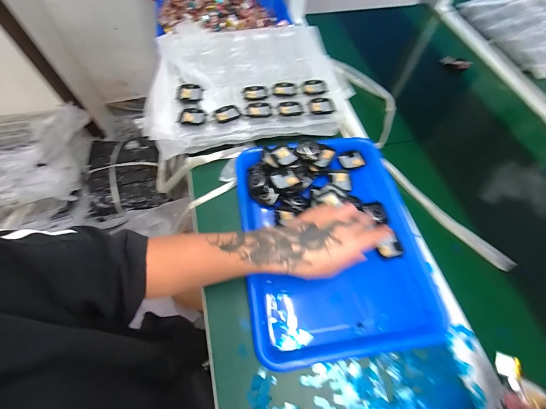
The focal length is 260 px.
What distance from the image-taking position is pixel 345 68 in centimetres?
58.6

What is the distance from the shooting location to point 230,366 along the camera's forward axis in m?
0.329

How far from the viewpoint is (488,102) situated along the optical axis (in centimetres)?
81.1

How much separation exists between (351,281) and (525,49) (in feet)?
2.352

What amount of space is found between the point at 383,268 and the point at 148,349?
0.342 metres

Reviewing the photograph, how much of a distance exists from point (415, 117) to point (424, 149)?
12.2cm

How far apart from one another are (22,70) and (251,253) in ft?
4.506

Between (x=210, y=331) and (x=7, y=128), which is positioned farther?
(x=7, y=128)

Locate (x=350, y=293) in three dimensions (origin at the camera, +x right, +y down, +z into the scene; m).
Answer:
(0.109, 0.126, 0.371)

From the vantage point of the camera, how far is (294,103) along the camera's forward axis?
478 millimetres

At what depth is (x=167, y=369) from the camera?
0.372 m

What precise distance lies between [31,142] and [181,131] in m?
0.756

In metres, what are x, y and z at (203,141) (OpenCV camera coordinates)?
(-0.121, -0.110, 0.461)

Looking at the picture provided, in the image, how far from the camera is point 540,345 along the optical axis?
0.703 m

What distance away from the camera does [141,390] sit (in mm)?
307

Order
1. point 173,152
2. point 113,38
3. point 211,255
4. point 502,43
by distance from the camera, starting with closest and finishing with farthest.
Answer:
point 211,255
point 173,152
point 502,43
point 113,38

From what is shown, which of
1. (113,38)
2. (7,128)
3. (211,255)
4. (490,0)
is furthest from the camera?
(113,38)

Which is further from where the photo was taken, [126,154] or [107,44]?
[107,44]

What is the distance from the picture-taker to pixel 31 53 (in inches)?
40.16

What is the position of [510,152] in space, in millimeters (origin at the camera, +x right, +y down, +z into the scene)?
(744, -163, 827)

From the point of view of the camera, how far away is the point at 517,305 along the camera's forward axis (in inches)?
30.37

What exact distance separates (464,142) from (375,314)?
0.815 meters

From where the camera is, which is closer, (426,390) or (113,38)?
(426,390)
